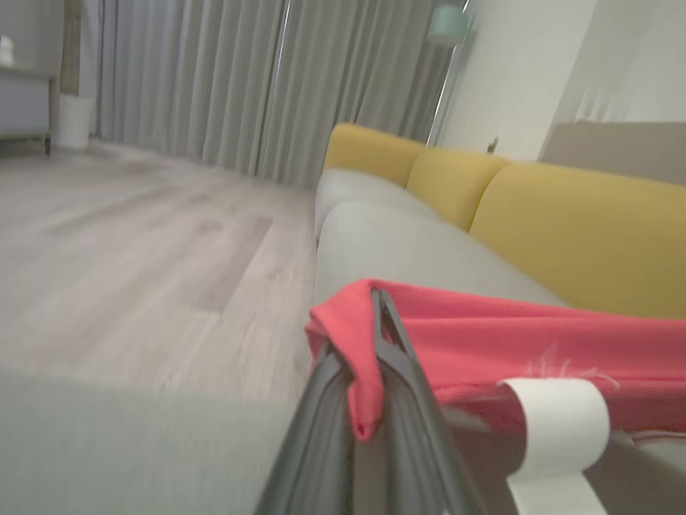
<question>Which of these is closer to the viewer: the spot at (365, 124) or the spot at (121, 219)? Answer in a sentence.</question>
<answer>The nearer to the camera, of the spot at (365, 124) and the spot at (121, 219), is the spot at (121, 219).</answer>
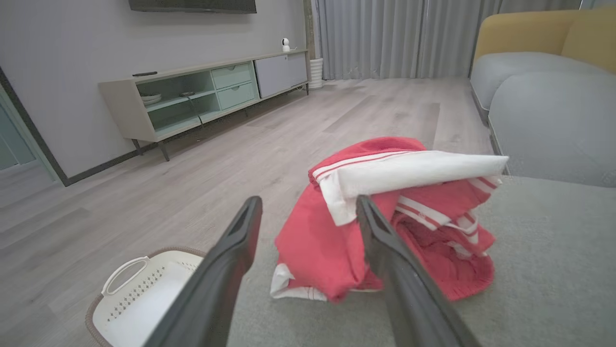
<question>Which of these is closer to the viewer: the spot at (304, 322) or the spot at (47, 114)? Answer in a sentence.</question>
<answer>The nearer to the camera, of the spot at (304, 322) and the spot at (47, 114), is the spot at (304, 322).</answer>
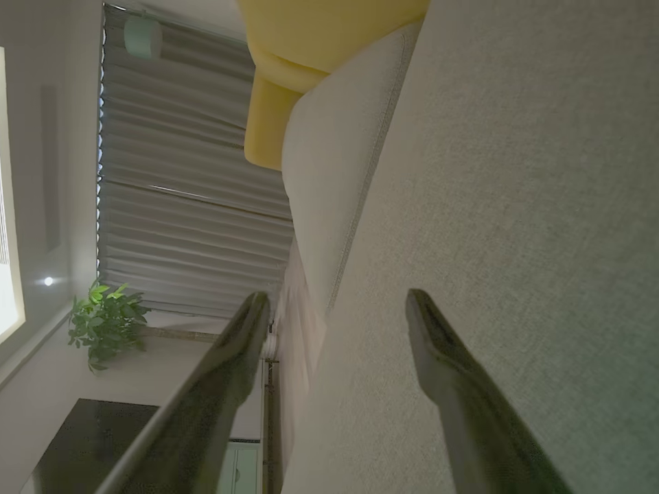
<question>Which of these is closer to the viewer: the spot at (487, 325) or the spot at (199, 40)? Answer in a sentence.</question>
<answer>The nearer to the camera, of the spot at (487, 325) and the spot at (199, 40), is the spot at (487, 325).</answer>
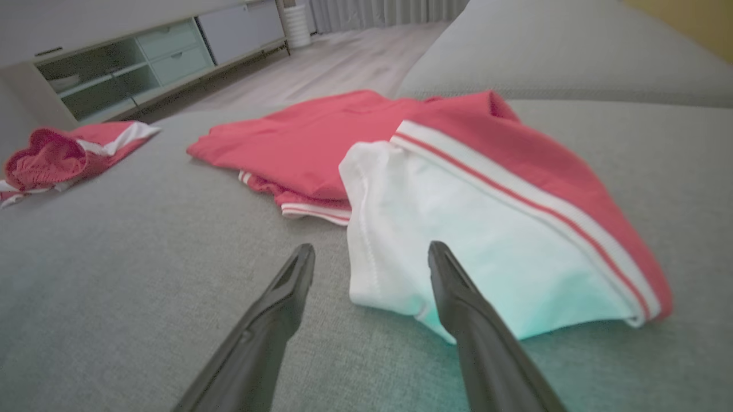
<question>Which of these is closer to the viewer: the spot at (307, 67) or the spot at (75, 321)? Answer in a sentence.</question>
<answer>The nearer to the camera, of the spot at (307, 67) and the spot at (75, 321), is the spot at (75, 321).</answer>
